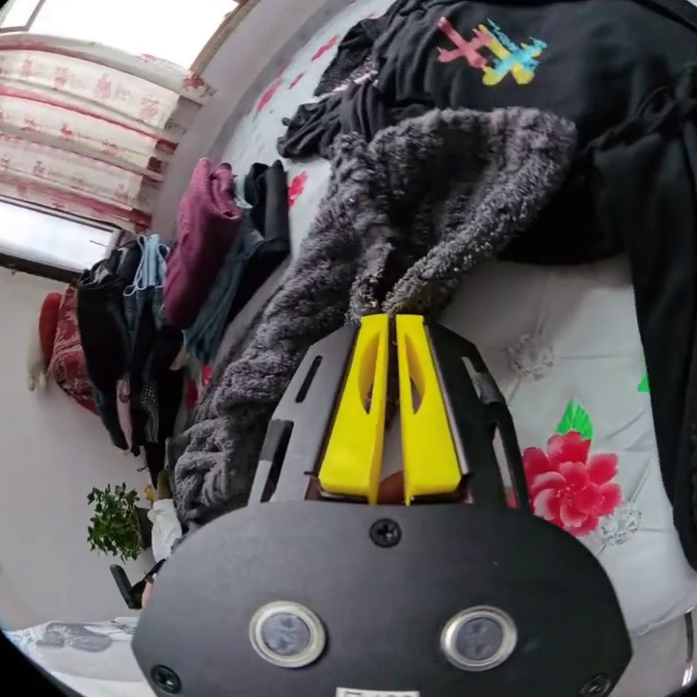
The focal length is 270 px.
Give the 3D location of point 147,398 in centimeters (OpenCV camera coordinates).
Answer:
(-69.3, 18.3, 79.6)

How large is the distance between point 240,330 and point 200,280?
13.1cm

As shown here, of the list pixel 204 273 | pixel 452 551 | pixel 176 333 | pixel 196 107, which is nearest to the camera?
pixel 452 551

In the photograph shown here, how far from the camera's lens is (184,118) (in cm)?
98.6

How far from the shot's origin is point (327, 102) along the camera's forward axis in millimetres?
436

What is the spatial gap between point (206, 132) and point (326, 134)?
1.340m

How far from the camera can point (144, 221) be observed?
1.267 m

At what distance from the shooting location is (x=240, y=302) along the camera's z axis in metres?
0.539

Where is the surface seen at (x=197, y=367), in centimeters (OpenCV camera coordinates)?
(-45.8, 6.4, 75.7)

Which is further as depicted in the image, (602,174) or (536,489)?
(536,489)

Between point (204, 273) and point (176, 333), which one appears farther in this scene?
point (176, 333)

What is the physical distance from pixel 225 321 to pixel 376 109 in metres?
0.508

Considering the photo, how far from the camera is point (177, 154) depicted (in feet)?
3.682

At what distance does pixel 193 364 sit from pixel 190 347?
0.760 feet

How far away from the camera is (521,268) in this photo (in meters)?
0.187

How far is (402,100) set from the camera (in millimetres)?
243

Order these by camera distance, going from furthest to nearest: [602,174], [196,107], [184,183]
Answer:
[184,183] > [196,107] > [602,174]

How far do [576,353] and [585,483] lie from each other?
0.097m

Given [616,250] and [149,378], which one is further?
[149,378]

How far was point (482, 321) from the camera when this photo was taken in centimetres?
20.8

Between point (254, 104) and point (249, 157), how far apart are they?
629 mm

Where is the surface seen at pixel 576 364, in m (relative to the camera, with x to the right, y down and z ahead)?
(0.163, 0.015, 0.151)

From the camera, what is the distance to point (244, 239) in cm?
45.6
